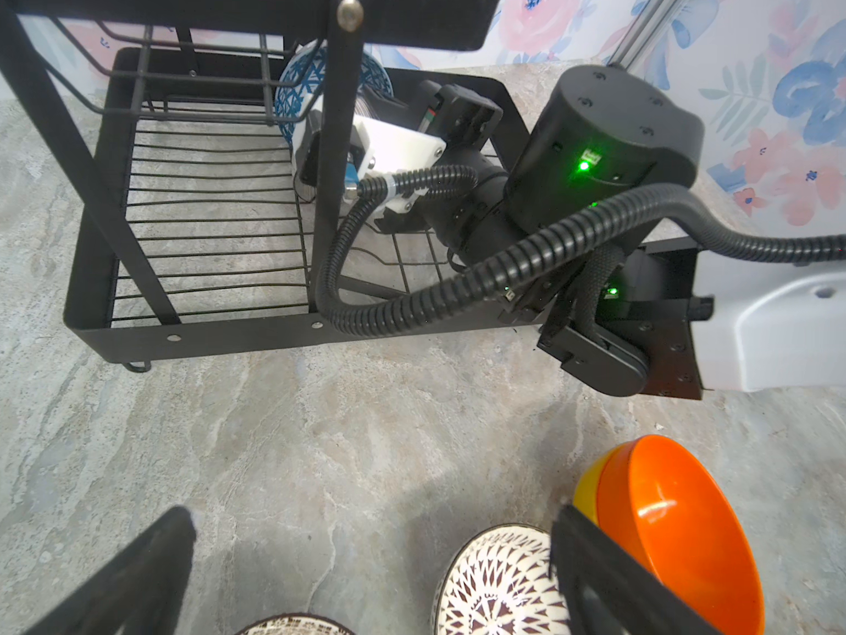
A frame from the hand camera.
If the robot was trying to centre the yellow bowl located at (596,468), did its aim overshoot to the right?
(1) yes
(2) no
2
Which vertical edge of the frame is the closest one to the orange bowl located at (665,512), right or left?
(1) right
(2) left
1
